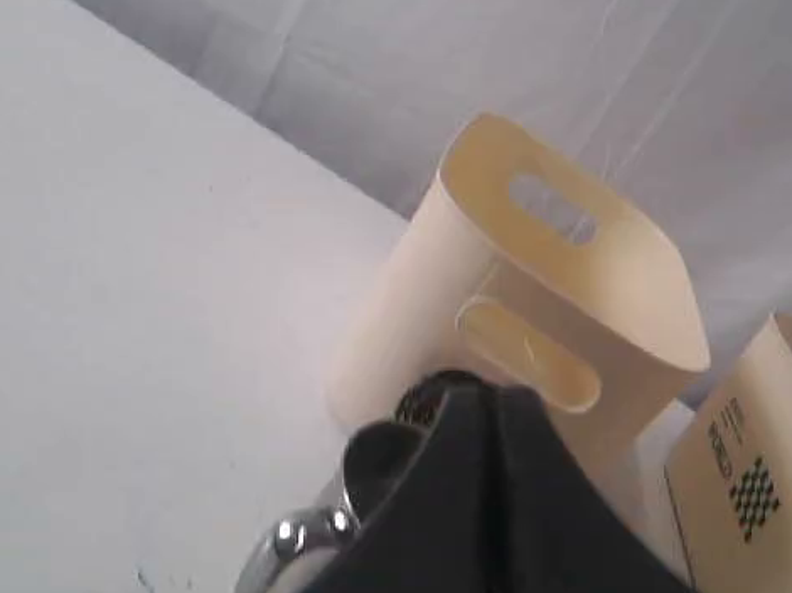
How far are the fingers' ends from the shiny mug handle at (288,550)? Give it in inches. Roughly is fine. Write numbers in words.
eight inches
